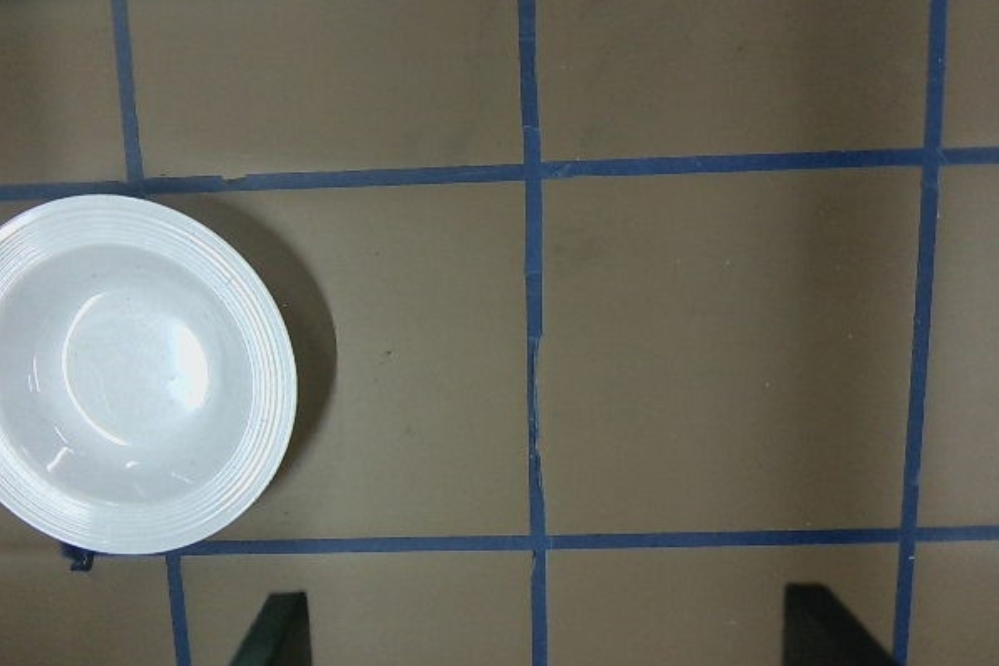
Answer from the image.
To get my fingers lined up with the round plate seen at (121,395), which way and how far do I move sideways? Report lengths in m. left by 0.245 m
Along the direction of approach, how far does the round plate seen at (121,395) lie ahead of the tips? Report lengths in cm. 33.5 cm
